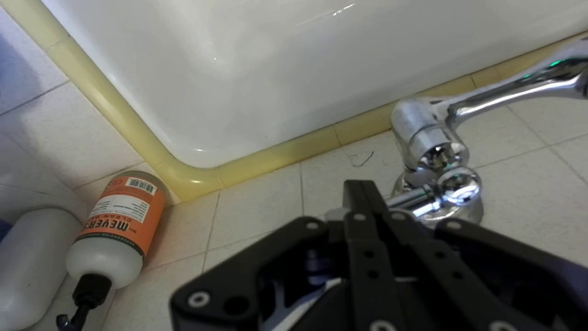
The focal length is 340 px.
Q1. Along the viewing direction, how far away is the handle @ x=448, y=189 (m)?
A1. roughly 0.173 meters

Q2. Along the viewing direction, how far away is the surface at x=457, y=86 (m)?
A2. roughly 0.361 meters

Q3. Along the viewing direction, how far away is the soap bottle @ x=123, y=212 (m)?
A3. roughly 0.344 meters

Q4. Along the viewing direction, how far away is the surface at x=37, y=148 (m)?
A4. roughly 0.373 meters

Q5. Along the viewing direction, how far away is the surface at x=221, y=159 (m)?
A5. roughly 0.416 meters

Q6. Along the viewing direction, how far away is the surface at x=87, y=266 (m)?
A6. roughly 0.311 meters

